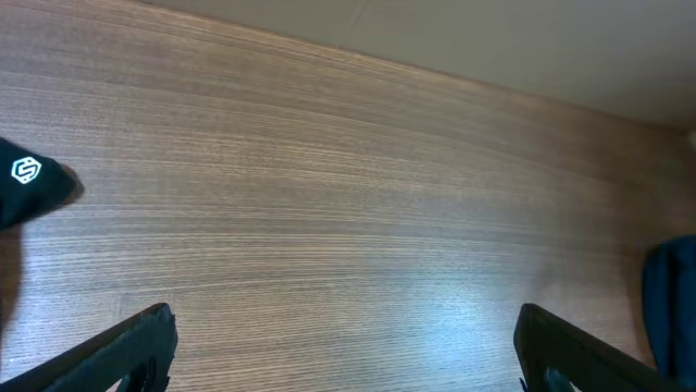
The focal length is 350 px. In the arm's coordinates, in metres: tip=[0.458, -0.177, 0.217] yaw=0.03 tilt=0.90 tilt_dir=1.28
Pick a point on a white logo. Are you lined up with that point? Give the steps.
White logo: pixel (25, 167)
Spot straight below the gripper: (245, 330)
Error right in the image: about -0.171 m
Error up in the image: about 0.108 m
Image right, in the arm's axes = (cos(yaw), sin(yaw)) = (cos(0.03), sin(0.03)) = (1.000, 0.030)
Image up, in the arm's axes = (-sin(yaw), cos(yaw)) = (-0.030, 1.000)
Move = error right * image right + error up * image up = -0.171 * (1.000, 0.030) + 0.108 * (-0.030, 1.000) = (-0.174, 0.103) m
Target = tip + move = (0.458, -0.177) + (-0.174, 0.103) = (0.284, -0.074) m
Length of the move = sqrt((-0.174)^2 + 0.103^2) = 0.202 m
Lined up (within 0.02 m)? 0.202 >= 0.02, so no
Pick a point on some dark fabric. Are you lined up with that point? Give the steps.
Dark fabric: pixel (37, 185)
Spot straight below the gripper: (245, 330)
Error right in the image: about -0.162 m
Error up in the image: about 0.096 m
Image right, in the arm's axes = (cos(yaw), sin(yaw)) = (cos(0.03), sin(0.03)) = (1.000, 0.030)
Image up, in the arm's axes = (-sin(yaw), cos(yaw)) = (-0.030, 1.000)
Move = error right * image right + error up * image up = -0.162 * (1.000, 0.030) + 0.096 * (-0.030, 1.000) = (-0.165, 0.091) m
Target = tip + move = (0.458, -0.177) + (-0.165, 0.091) = (0.293, -0.086) m
Length of the move = sqrt((-0.165)^2 + 0.091^2) = 0.188 m
Lined up (within 0.02 m)? 0.188 >= 0.02, so no
